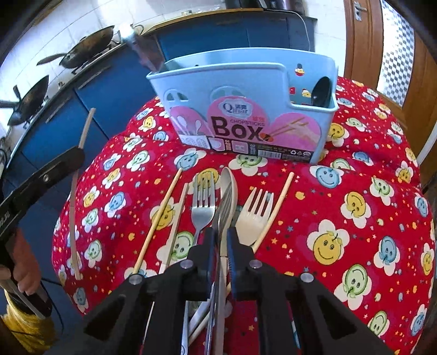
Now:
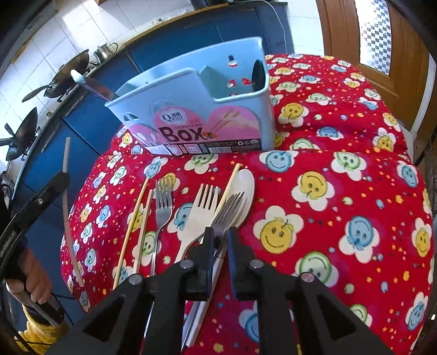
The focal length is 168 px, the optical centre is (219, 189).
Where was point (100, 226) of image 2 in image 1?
[110, 215]
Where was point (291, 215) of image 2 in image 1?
[340, 230]
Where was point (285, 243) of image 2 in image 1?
[335, 256]
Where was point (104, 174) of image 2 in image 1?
[118, 156]
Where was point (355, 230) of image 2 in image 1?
[385, 247]
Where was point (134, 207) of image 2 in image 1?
[161, 200]
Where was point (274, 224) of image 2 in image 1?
[325, 237]
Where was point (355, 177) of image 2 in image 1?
[386, 202]
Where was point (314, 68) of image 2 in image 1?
[348, 92]
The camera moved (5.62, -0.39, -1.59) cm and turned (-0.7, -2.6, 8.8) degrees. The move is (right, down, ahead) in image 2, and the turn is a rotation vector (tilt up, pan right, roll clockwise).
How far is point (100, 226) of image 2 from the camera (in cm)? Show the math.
Same point in image 1: (110, 215)
Lens distortion: too large to triangulate
Depth ~ 20.8 cm
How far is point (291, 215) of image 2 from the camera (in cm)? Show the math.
Same point in image 1: (340, 230)
Lens distortion: too large to triangulate
Depth ~ 12.6 cm
